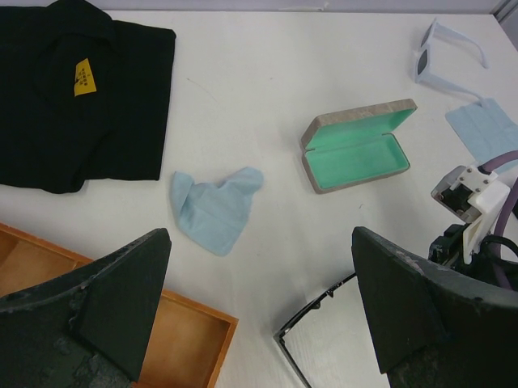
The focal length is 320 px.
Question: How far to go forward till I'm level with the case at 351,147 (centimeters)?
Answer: 27.8 centimeters

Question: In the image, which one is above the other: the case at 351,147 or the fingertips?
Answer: The case at 351,147

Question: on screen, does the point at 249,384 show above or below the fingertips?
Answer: Below

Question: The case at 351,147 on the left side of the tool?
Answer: No

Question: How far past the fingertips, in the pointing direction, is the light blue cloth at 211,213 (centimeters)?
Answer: 15.2 centimeters

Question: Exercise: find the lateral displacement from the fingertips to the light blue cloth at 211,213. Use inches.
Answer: 2.4 inches left

